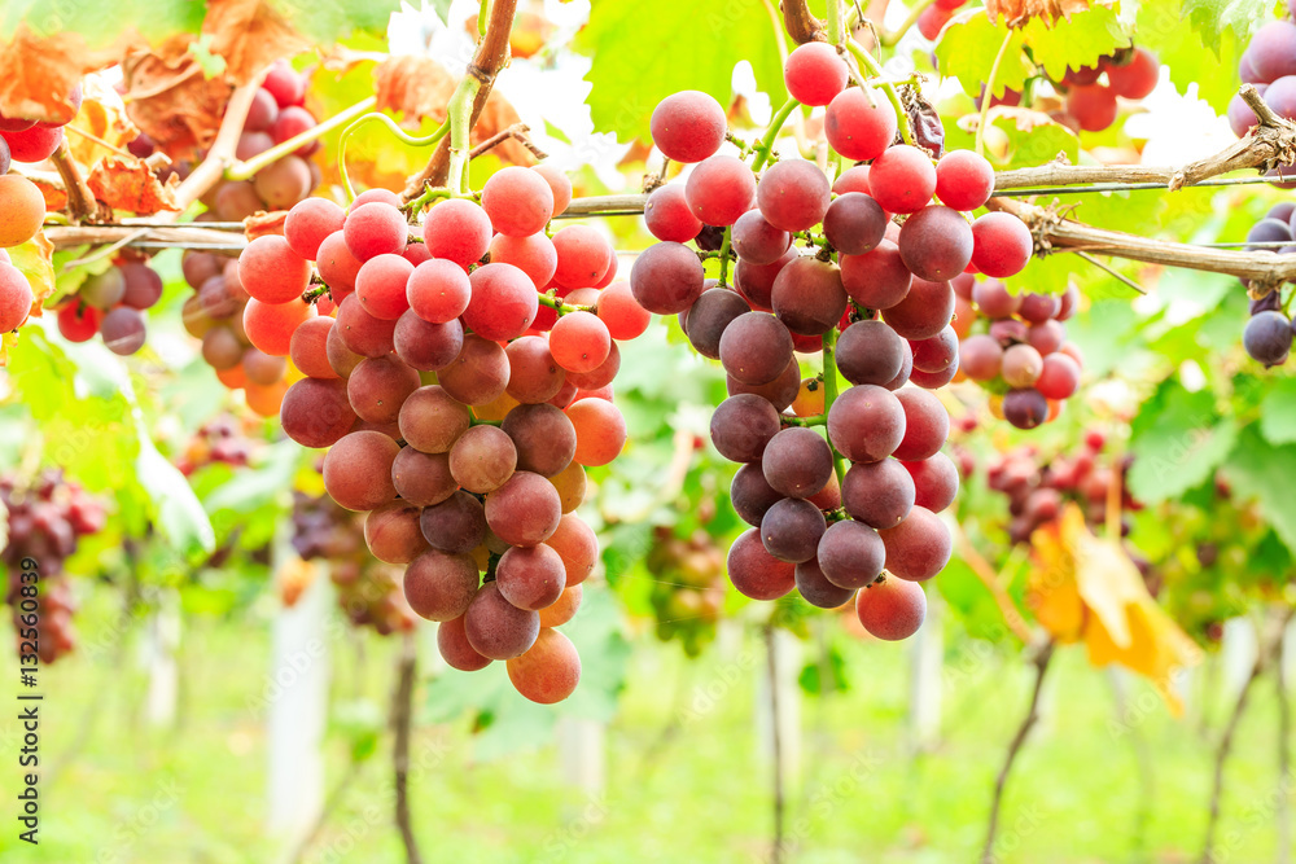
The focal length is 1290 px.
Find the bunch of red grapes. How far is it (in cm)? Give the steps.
Pixel: (837, 318)
Edges: (801, 48), (874, 634)
Size in the image = √((874 - 801)² + (634 - 48)²) = 591 px
Actual size ≈ 16.3 cm
Distance from the camera = focal length · actual size / size in the image = 1290 · 16.3 / 591 = 35.6 cm
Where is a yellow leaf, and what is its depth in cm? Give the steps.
Pixel: (1106, 605)
Edges: (1036, 533), (1181, 709)
Size in the image = √((1181 - 1036)² + (709 - 533)²) = 228 px
Actual size ≈ 13.7 cm
Distance from the camera = focal length · actual size / size in the image = 1290 · 13.7 / 228 = 77.5 cm
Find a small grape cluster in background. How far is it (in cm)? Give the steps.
Pixel: (1064, 487)
Edges: (988, 468), (1142, 508)
Size in the image = √((1142 - 988)² + (508 - 468)²) = 159 px
Actual size ≈ 11.1 cm
Distance from the camera = focal length · actual size / size in the image = 1290 · 11.1 / 159 = 90.1 cm
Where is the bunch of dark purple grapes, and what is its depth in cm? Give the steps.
Pixel: (350, 565)
Edges: (294, 491), (402, 631)
Size in the image = √((402 - 294)² + (631 - 491)²) = 177 px
Actual size ≈ 14.2 cm
Distance from the camera = focal length · actual size / size in the image = 1290 · 14.2 / 177 = 103.5 cm
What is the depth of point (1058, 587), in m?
0.782
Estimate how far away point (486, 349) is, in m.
0.359
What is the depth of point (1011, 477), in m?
0.901
